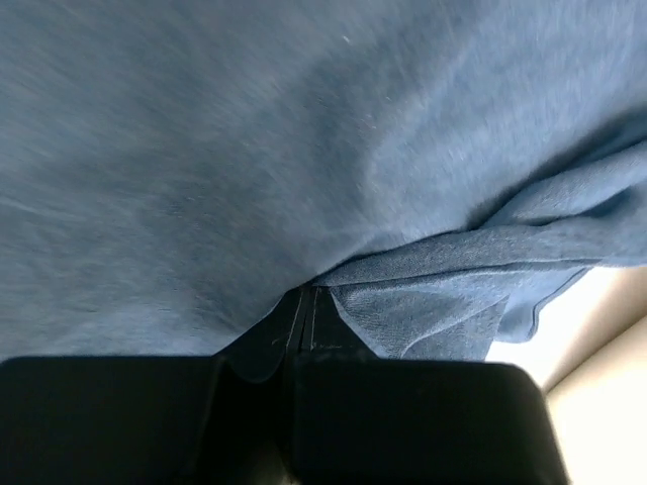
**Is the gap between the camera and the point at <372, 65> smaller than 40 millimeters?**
no

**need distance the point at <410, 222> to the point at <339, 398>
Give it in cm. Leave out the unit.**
11.3

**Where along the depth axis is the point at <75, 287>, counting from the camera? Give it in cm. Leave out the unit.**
10.3

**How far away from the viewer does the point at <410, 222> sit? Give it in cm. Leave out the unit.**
13.9

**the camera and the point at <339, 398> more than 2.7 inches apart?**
no

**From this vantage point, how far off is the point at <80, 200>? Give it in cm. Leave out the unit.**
9.1

